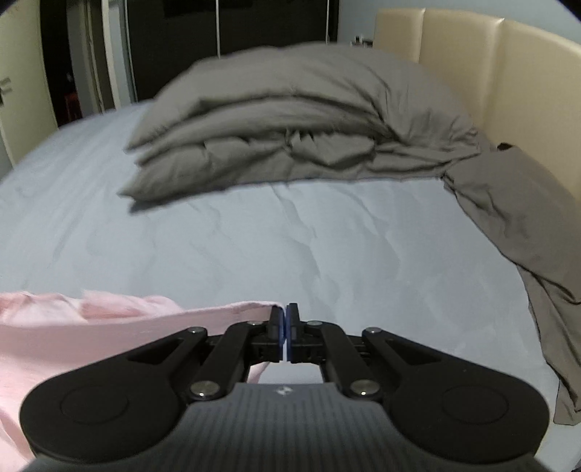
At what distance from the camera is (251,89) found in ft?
1.636

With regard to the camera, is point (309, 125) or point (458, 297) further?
point (309, 125)

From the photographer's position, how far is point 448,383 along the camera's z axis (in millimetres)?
53

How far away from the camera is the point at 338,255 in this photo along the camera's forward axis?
401 mm

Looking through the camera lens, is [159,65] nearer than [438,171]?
No

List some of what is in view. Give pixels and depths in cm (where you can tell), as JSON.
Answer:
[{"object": "pink garment", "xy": [73, 333]}, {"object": "grey cloth", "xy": [526, 232]}, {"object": "beige headboard", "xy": [508, 73]}, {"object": "folded grey duvet", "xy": [298, 123], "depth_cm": 51.2}]

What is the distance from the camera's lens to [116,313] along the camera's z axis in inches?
10.42

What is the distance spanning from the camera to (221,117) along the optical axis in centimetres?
48.5

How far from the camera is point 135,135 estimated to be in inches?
20.32

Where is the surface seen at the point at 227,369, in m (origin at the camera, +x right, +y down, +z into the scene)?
(-0.016, 0.033, 0.066)

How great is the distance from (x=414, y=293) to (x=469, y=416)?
338mm

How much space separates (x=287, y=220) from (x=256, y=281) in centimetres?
13.5

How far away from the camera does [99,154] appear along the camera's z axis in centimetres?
68.9

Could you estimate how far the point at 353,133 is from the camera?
0.571 m

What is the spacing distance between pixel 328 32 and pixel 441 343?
2.445 metres

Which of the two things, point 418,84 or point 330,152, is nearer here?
point 330,152

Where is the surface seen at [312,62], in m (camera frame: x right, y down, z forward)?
(0.064, -0.448, 0.559)

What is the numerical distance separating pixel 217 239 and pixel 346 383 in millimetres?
384
